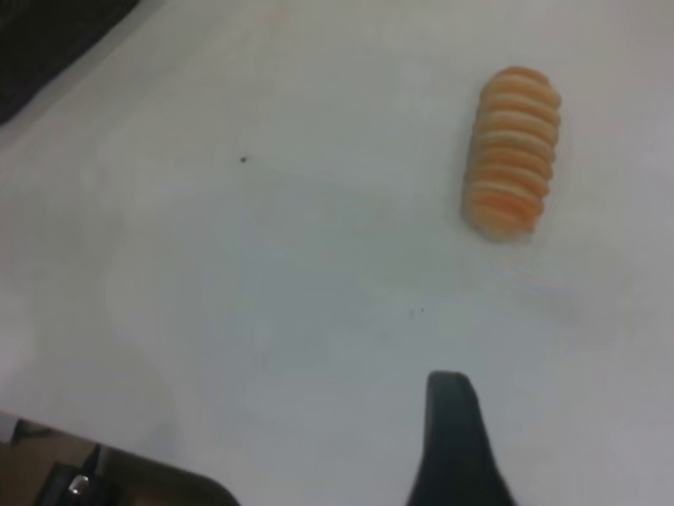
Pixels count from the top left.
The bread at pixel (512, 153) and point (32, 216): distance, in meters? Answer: Just about 0.380 m.
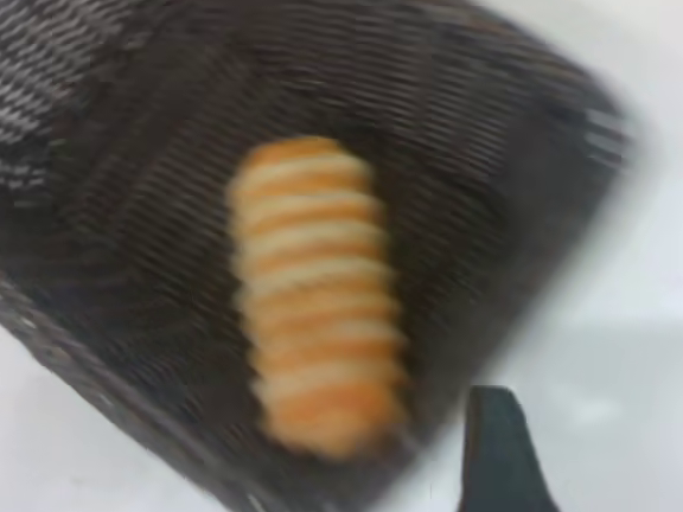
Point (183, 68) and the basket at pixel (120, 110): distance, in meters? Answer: Just about 0.044 m.
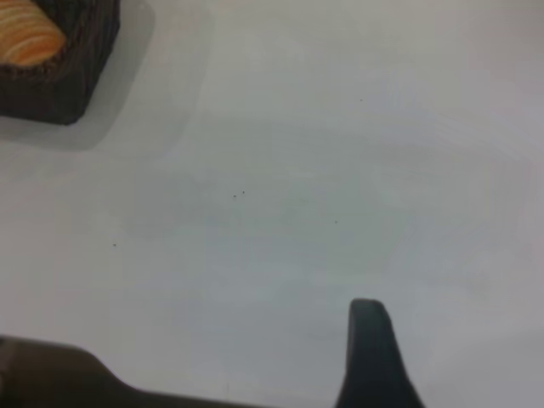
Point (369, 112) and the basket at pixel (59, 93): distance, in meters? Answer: Just about 0.286 m.
